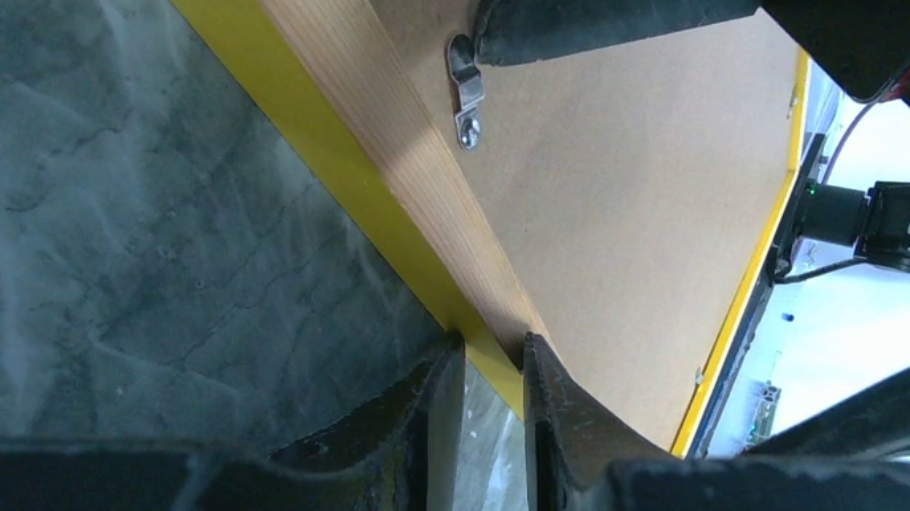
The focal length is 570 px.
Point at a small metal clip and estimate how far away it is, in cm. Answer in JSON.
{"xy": [460, 49], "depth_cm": 11.8}
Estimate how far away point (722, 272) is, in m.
0.381
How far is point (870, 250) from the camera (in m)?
0.584
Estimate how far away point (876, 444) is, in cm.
6.3
